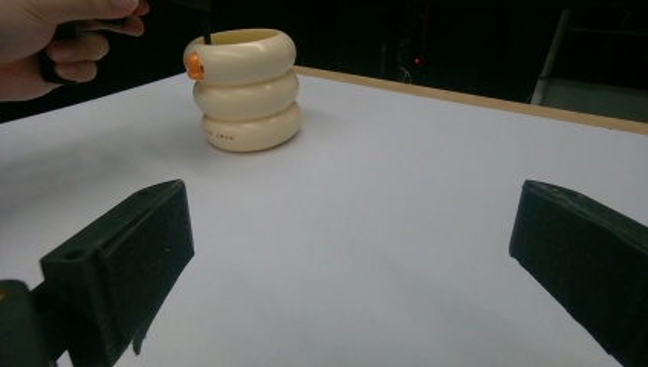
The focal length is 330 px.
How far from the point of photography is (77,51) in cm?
26.3

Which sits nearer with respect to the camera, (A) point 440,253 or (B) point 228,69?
(A) point 440,253

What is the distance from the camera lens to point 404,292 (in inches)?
7.08

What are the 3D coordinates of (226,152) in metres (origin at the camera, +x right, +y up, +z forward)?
(-0.094, 0.030, 0.324)

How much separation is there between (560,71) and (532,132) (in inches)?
53.54

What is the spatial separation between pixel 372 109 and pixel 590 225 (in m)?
0.344

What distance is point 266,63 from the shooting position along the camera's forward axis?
280 mm

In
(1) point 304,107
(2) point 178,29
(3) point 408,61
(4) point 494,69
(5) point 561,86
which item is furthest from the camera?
(3) point 408,61

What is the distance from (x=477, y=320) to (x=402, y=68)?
1.946 meters

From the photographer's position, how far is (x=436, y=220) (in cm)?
22.7

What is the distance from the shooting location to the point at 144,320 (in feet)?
0.228

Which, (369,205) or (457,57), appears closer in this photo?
(369,205)

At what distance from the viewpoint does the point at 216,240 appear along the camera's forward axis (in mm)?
220

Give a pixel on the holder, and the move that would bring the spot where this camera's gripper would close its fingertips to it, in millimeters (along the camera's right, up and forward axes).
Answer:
(246, 90), offset (-74, 86, 173)

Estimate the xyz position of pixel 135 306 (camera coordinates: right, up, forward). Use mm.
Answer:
(-38, -25, 66)

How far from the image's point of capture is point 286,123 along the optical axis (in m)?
0.319

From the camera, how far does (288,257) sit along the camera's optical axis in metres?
0.205

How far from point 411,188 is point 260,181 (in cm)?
12.3
